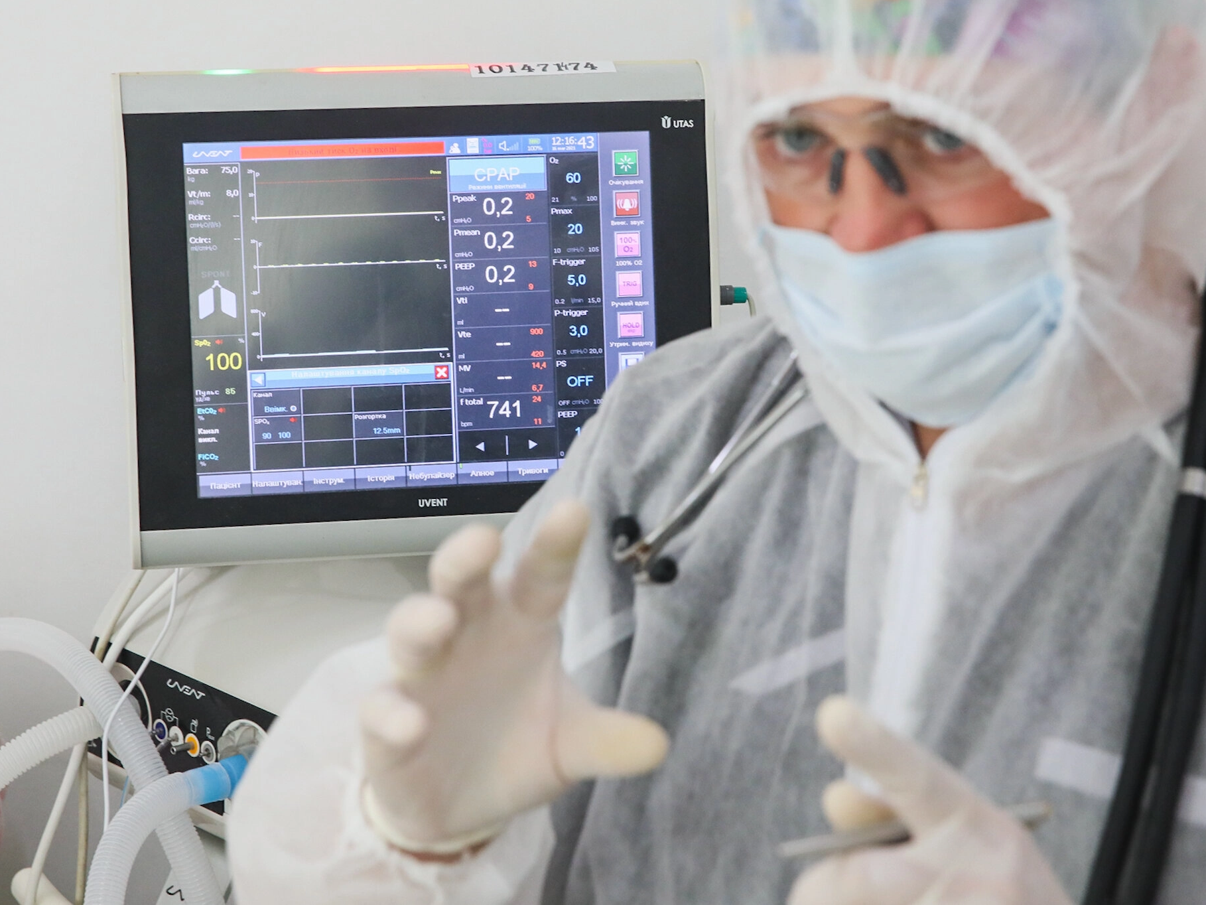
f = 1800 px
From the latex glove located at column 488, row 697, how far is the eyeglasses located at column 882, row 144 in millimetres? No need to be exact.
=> My estimate is 331 mm.
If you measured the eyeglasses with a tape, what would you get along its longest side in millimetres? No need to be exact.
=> About 123 mm, I think.
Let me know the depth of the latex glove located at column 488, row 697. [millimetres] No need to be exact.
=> That's 876 mm.
